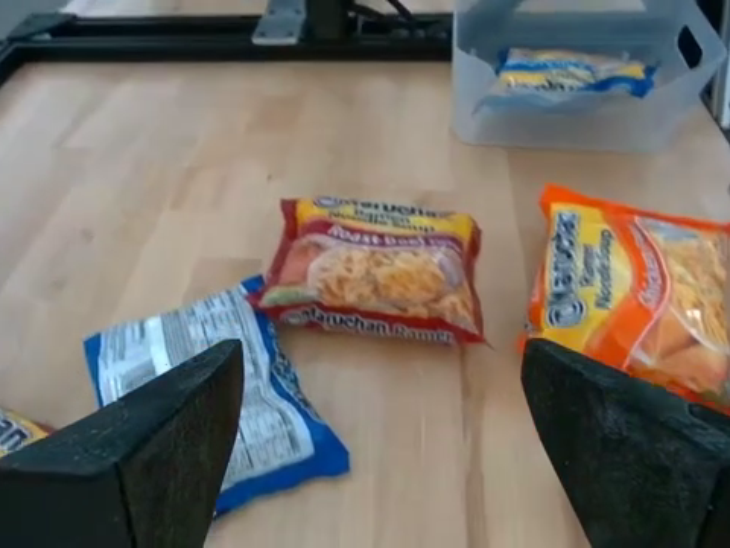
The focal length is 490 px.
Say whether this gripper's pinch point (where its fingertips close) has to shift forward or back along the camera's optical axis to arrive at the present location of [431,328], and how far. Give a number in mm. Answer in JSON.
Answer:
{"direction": "forward", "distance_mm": 180}

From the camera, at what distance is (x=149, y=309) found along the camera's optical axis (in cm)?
33.2

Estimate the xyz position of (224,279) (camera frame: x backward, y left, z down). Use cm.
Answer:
(-34.7, 10.1, 0.4)

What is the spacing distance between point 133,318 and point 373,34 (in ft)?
1.303

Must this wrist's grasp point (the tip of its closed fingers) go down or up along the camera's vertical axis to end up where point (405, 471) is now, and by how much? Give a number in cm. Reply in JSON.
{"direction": "down", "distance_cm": 8.5}

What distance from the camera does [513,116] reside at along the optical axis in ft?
1.347

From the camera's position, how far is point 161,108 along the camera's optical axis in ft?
1.599

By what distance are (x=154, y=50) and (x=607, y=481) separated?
1.989ft

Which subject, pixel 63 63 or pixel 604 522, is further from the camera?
pixel 63 63

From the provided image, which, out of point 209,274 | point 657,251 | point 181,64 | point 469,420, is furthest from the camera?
point 181,64

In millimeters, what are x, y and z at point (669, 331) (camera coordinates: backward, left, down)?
(-272, -164, 31)

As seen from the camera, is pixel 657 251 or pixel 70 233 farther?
pixel 70 233

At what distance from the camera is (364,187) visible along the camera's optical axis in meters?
0.405

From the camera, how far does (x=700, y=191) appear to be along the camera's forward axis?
39.6cm

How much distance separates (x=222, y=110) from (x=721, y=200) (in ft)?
1.436

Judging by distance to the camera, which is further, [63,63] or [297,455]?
[63,63]

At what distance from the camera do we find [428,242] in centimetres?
30.7

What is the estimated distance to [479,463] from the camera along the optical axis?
0.264m

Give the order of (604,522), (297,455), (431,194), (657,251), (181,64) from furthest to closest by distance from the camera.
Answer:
1. (181,64)
2. (431,194)
3. (657,251)
4. (297,455)
5. (604,522)

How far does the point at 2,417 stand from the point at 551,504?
289mm

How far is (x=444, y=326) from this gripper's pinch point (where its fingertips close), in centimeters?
18.2

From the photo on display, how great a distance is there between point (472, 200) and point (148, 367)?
26.6 cm

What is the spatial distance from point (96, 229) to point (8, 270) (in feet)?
0.226

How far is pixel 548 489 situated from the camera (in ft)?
0.838

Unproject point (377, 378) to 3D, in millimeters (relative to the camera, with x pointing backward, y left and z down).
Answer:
(-296, -7, 63)

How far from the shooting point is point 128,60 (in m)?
0.547

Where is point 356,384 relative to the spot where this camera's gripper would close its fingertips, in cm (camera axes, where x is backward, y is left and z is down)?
(-18.5, 1.0, 4.6)
